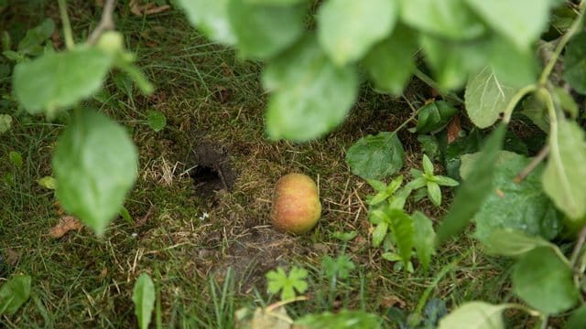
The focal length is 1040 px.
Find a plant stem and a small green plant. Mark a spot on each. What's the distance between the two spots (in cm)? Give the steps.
Plant stem: at (437, 86), depth ≈ 116.3 cm
Small green plant: at (287, 281), depth ≈ 106.3 cm
Offset across the image ≈ 26.7 cm
Depth offset = 116.3 − 106.3 = 10.0 cm
Total distance = √(offset across the image² + depth offset²) = √(26.7² + 10.0²) = 28.5 cm
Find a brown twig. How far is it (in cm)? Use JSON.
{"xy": [532, 164], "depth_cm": 90.3}
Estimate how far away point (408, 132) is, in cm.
123.7
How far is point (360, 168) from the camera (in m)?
1.19
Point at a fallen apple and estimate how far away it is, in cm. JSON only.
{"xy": [296, 204], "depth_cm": 112.4}
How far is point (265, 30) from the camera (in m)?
0.79
